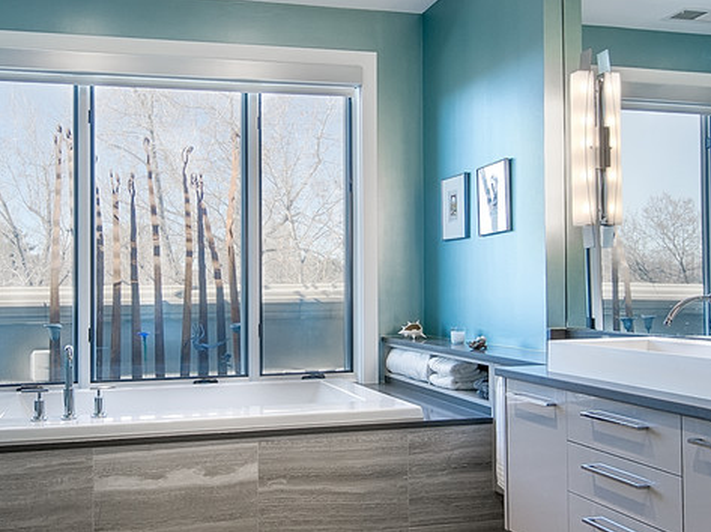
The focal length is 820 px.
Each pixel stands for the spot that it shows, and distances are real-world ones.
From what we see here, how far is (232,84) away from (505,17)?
57.1 inches

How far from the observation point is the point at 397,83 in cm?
455

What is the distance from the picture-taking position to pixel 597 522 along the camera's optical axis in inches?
101

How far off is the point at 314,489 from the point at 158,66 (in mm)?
2240

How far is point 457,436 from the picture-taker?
341 centimetres

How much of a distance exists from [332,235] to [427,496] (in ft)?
5.46

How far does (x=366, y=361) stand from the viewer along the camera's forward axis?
4496mm

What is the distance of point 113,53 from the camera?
158 inches

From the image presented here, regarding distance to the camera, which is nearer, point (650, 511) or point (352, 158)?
point (650, 511)

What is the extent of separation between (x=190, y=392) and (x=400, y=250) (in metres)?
1.38

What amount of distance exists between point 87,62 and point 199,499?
223 cm

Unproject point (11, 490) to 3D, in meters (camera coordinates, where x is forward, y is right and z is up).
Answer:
(2.85, -1.24, -0.81)

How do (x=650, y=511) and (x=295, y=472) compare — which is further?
(x=295, y=472)

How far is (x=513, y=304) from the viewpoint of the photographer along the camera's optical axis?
3645 mm

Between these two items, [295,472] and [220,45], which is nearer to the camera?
[295,472]

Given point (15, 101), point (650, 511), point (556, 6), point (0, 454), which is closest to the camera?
point (650, 511)

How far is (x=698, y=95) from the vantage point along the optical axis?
285 cm

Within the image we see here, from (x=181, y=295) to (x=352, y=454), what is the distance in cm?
147

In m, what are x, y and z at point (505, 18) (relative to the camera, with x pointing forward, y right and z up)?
(3.67, 0.65, 1.09)

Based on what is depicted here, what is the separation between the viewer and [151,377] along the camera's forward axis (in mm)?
4192

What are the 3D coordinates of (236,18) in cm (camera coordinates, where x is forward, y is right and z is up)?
(424, -63, 130)

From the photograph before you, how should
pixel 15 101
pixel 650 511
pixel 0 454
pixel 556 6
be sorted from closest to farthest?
1. pixel 650 511
2. pixel 0 454
3. pixel 556 6
4. pixel 15 101

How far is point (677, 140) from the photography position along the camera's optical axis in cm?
294
